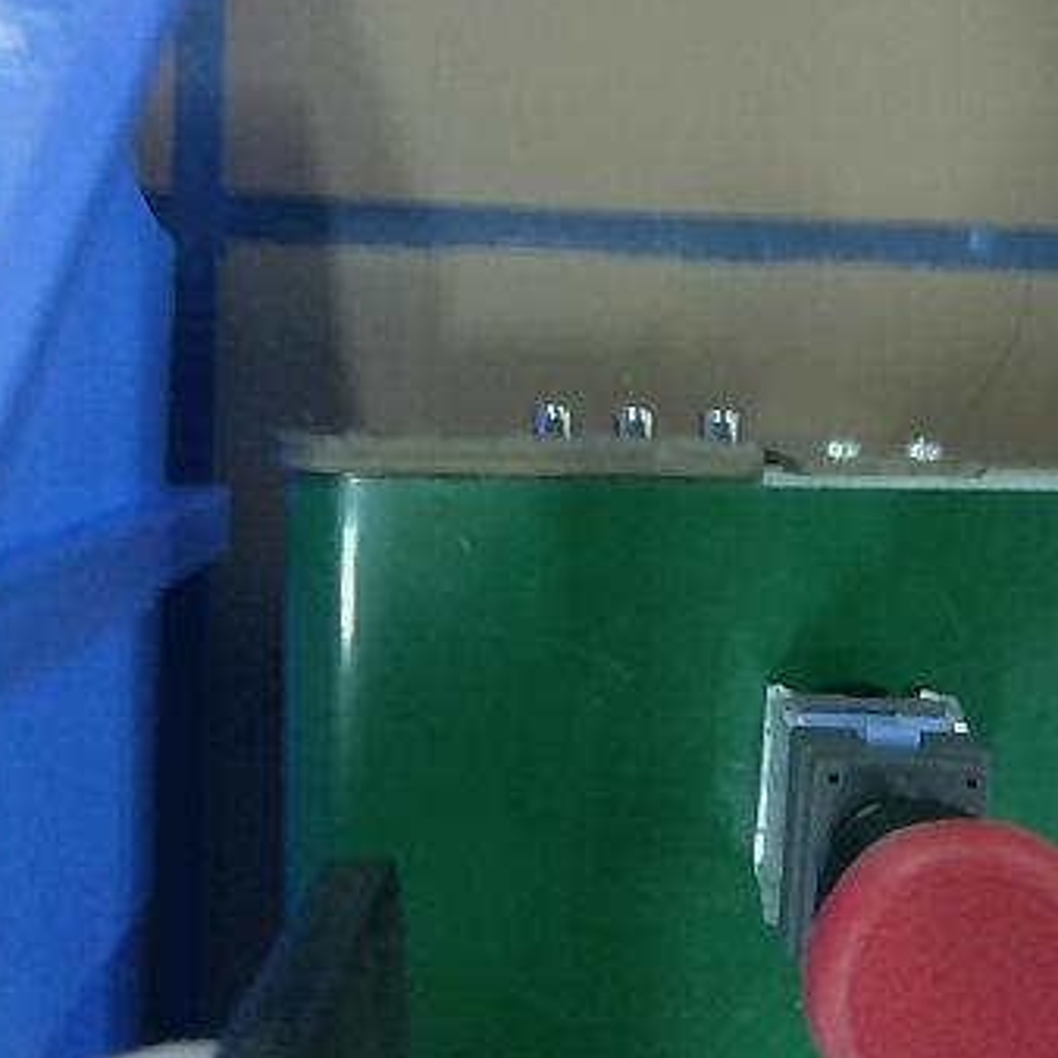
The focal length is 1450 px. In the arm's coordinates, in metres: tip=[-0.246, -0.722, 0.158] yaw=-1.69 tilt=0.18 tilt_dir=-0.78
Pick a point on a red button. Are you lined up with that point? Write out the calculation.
Red button: pixel (956, 990)
Where the gripper would land: (742, 732)
Error right in the image ≈ 0.021 m
Error up in the image ≈ -0.021 m
Image right, in the arm's axes = (cos(yaw), sin(yaw)) = (cos(-1.69), sin(-1.69)) = (-0.119, -0.993)
Image up, in the arm's axes = (-sin(yaw), cos(yaw)) = (0.993, -0.119)
Move = error right · image right + error up · image up = 0.021 · (-0.119, -0.993) + (-0.021) · (0.993, -0.119) = (-0.023, -0.018) m
Target = tip + move = (-0.246, -0.722) + (-0.023, -0.018) = (-0.269, -0.740) m
Distance to move = √((-0.023)² + (-0.018)²) = 0.029 m
Lined up (within 0.02 m)? 0.029 ≥ 0.02, so no
